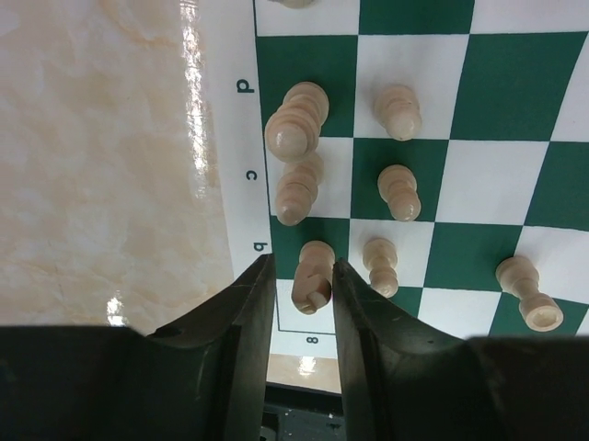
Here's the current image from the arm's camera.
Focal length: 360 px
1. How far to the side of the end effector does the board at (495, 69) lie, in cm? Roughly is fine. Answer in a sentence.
The lateral move that lines the hand up with the board at (495, 69) is 7 centimeters right.
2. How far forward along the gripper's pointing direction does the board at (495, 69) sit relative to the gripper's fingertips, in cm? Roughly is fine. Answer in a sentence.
The approach depth from the fingertips to the board at (495, 69) is about 4 centimeters.
